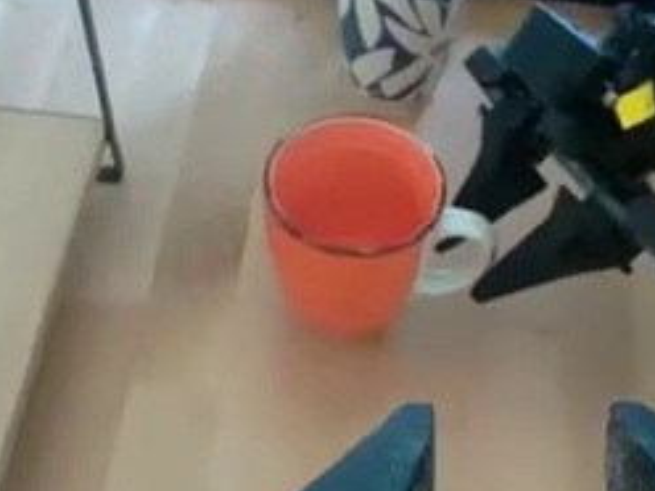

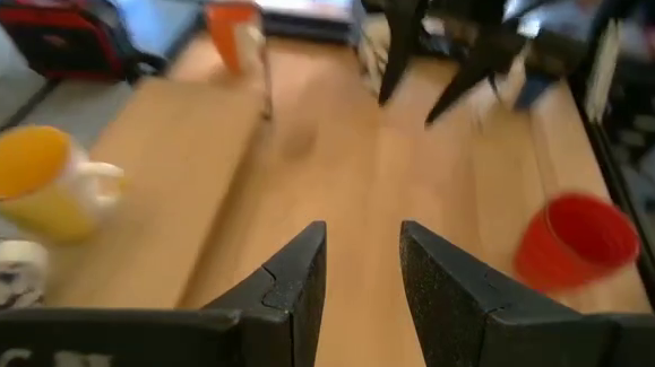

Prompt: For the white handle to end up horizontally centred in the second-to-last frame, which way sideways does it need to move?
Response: left

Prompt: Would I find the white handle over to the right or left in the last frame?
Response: left

